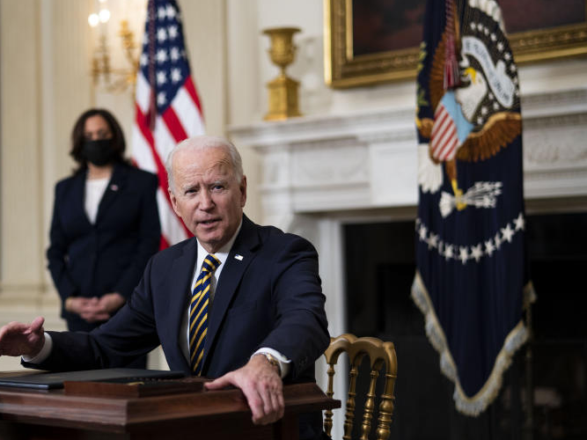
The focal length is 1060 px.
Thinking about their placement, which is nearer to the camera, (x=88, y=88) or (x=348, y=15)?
(x=348, y=15)

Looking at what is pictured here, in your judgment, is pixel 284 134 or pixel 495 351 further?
pixel 284 134

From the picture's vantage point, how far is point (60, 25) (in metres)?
7.54

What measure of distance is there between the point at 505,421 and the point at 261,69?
2.53m

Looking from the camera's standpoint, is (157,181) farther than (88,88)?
No

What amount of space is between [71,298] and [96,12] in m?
2.89

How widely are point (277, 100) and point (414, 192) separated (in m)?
1.00

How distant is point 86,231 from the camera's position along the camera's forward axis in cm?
531

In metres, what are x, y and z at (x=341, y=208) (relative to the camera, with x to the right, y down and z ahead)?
(0.27, -0.07, 5.96)

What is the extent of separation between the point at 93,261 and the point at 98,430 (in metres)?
3.56

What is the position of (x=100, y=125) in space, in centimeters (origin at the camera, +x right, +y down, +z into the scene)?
(-96, -47, 528)

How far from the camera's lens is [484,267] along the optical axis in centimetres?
473

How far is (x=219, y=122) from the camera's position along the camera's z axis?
667 cm

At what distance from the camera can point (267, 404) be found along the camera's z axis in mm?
1866

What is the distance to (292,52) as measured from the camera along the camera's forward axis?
5.97 metres

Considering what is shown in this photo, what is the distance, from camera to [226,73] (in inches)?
263

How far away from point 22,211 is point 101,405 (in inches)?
250

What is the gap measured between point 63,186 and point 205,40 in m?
1.77

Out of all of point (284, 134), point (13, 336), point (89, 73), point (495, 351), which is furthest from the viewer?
point (89, 73)

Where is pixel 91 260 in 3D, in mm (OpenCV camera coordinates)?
(-1003, 204, 5269)

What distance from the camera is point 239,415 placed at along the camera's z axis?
187cm

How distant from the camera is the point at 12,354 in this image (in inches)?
91.8

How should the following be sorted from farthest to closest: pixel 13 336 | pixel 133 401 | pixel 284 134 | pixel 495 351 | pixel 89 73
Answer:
pixel 89 73, pixel 284 134, pixel 495 351, pixel 13 336, pixel 133 401
